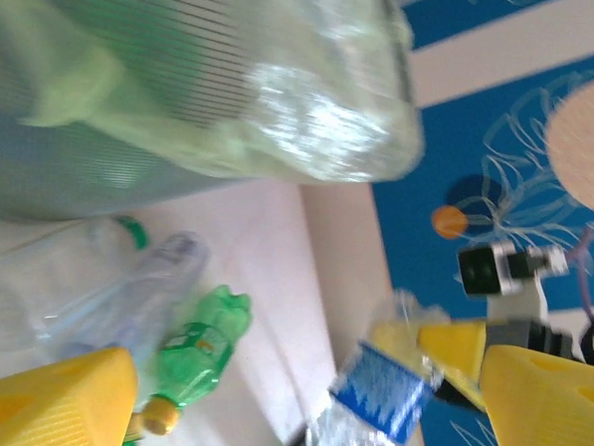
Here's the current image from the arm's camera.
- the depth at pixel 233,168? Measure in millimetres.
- ~169mm
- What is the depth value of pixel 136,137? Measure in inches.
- ~6.6in
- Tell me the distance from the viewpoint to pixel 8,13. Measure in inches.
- ~5.5in
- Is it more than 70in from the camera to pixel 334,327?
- No
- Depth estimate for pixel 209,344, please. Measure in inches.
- ~14.3in
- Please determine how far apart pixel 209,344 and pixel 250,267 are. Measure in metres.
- ~0.206m
